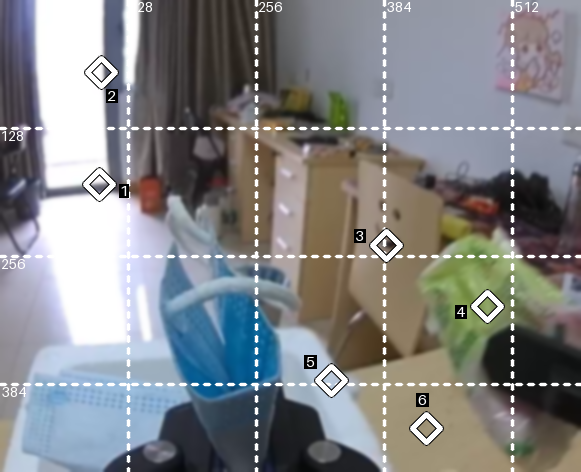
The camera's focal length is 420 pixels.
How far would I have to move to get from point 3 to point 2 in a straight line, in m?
around 3.0 m
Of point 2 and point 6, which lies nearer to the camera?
point 6
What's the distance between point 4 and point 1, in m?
around 3.7 m
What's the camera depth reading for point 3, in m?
around 1.0 m
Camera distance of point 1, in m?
around 3.3 m
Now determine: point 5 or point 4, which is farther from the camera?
point 5
